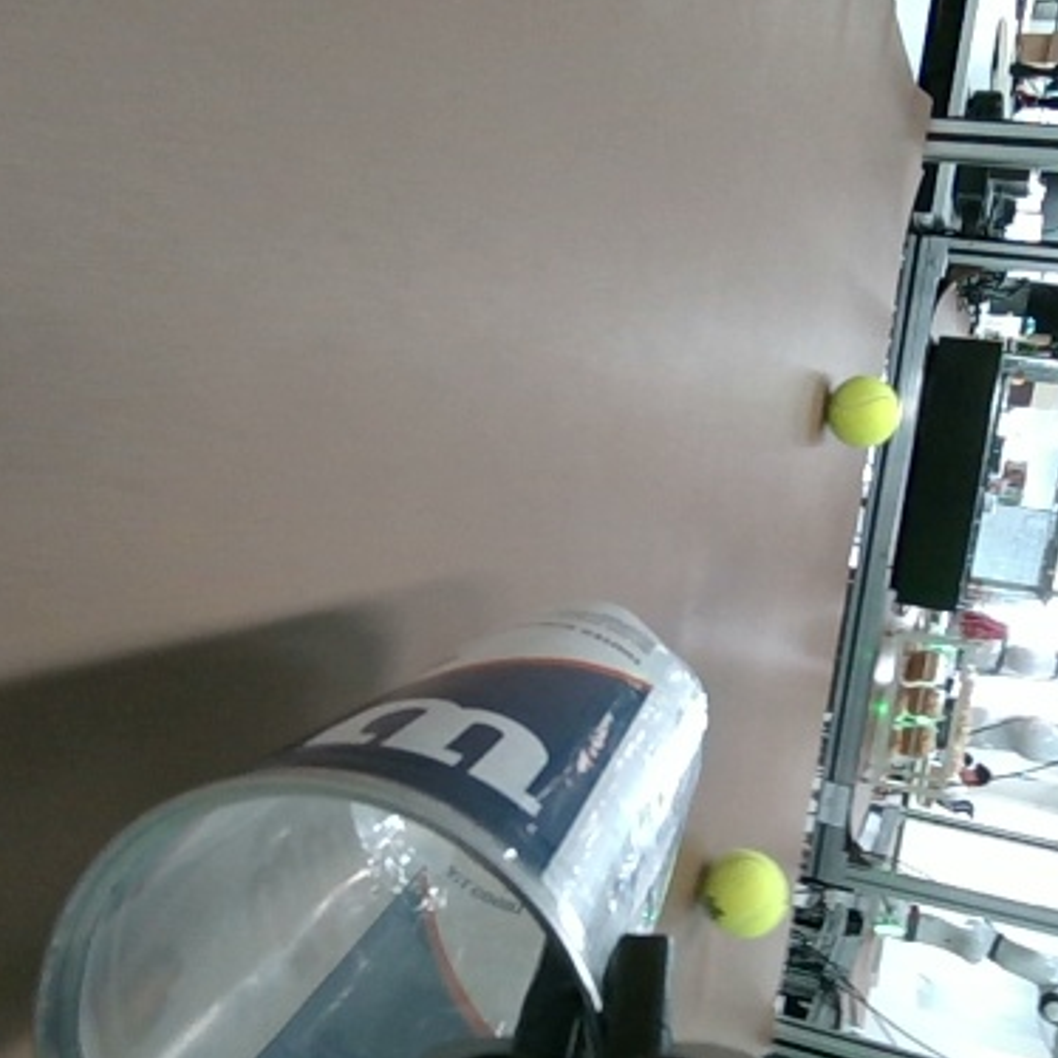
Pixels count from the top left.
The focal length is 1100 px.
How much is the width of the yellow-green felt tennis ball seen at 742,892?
roughly 0.068 meters

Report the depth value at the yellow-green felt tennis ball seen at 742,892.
roughly 0.848 meters

